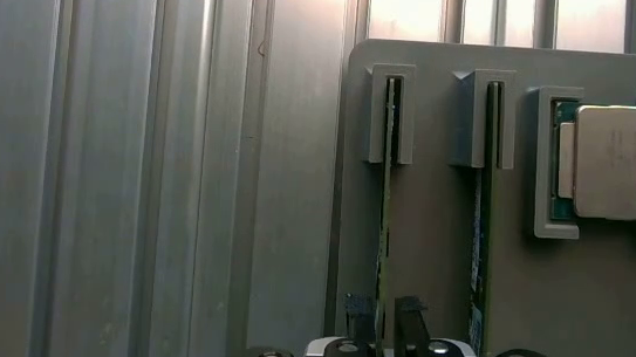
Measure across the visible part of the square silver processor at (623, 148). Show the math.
Actual size ~ 4.2 cm
Endpoints: (622, 219), (624, 107)
Size in pixels = sqrt((624 - 622)**2 + (219 - 107)**2) = 112 px
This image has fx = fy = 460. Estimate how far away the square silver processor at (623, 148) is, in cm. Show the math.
Distance from the camera = focal length * actual size / size in pixels = 460 * 4.2 / 112 = 17.2 cm
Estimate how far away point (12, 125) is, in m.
0.187
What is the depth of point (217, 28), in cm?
19.2
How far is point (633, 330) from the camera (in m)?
0.186
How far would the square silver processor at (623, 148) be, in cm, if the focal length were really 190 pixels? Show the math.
Distance from the camera = focal length * actual size / size in pixels = 190 * 4.2 / 112 = 7.1 cm
